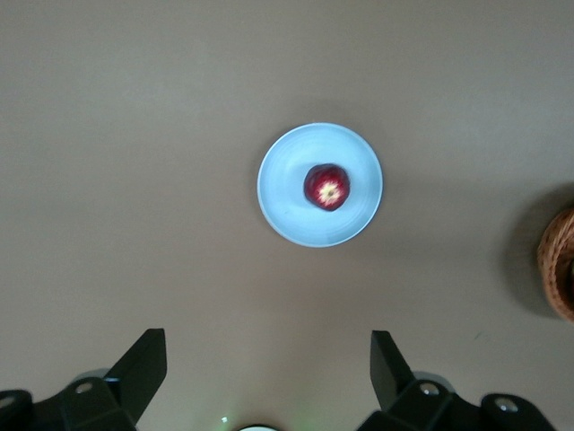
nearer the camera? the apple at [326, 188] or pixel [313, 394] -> The apple at [326, 188]
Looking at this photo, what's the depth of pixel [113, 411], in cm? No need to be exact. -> Roughly 9 centimeters
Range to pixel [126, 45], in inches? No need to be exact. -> Roughly 21 inches
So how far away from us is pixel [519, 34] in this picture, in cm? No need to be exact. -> Roughly 52 centimeters
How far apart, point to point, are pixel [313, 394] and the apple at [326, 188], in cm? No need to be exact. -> Roughly 43 centimeters
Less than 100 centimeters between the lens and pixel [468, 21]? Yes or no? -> Yes
